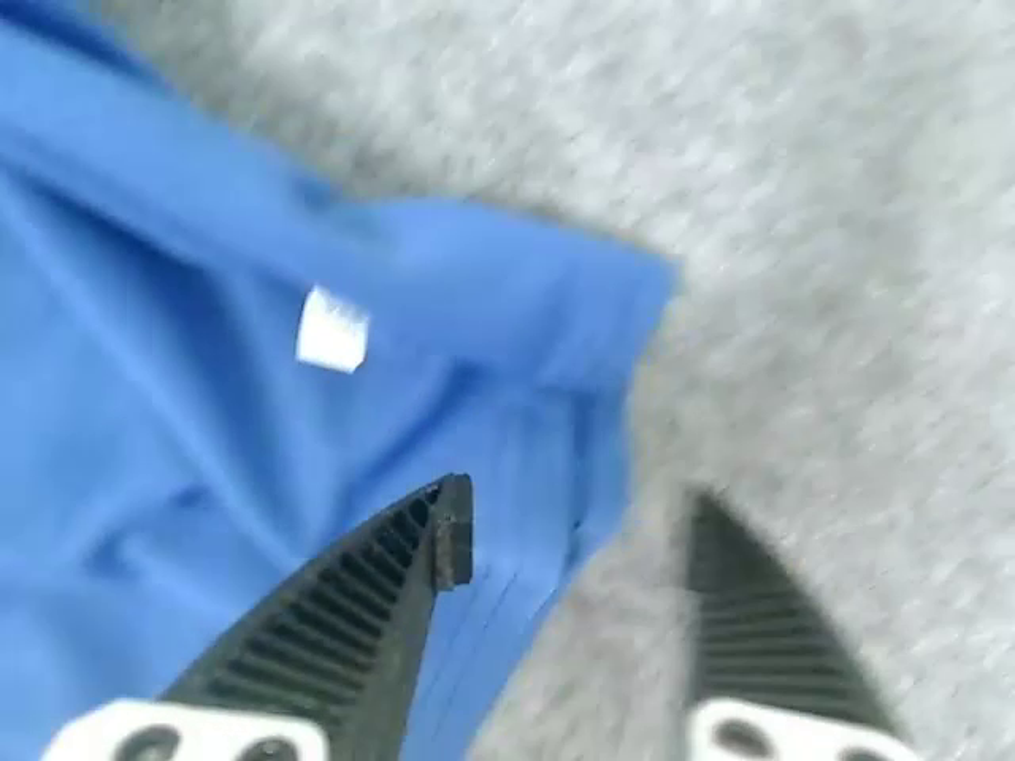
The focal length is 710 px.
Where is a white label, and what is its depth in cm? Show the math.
Pixel: (330, 332)
Edges: (325, 368), (342, 300)
Span in the image = √((342 − 325)² + (368 − 300)²) = 70 px
True span ≈ 1.9 cm
Distance from the camera = focal length × true span / span in the image = 710 × 1.9 / 70 = 19.3 cm
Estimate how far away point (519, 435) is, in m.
0.206
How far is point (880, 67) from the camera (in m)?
0.203
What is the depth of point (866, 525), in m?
0.233
